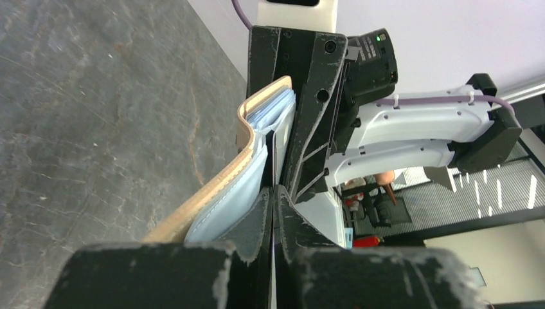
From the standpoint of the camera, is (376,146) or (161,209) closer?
(161,209)

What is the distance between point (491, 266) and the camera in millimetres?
3492

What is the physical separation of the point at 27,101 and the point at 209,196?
0.250 metres

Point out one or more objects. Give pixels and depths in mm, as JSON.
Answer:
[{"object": "tan cover", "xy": [212, 193], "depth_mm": 100}]

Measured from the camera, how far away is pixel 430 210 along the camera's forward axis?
4104 mm

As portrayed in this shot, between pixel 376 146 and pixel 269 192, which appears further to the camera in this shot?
pixel 376 146

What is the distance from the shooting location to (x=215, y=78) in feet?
1.784

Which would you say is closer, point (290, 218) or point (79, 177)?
point (290, 218)

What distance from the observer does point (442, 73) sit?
663mm

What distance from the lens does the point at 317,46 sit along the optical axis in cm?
18.3

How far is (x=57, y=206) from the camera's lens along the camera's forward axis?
0.237 m

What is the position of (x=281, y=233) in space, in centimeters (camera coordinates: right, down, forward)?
(0.1, 2.3, 8.3)

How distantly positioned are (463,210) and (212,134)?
449.1 cm

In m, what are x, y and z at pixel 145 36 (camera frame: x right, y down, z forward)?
(-0.193, -0.174, 0.405)

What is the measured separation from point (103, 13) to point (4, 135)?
207 millimetres

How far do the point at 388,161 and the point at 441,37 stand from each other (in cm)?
37.1

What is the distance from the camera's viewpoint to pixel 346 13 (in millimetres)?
578

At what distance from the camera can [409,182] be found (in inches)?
164.24
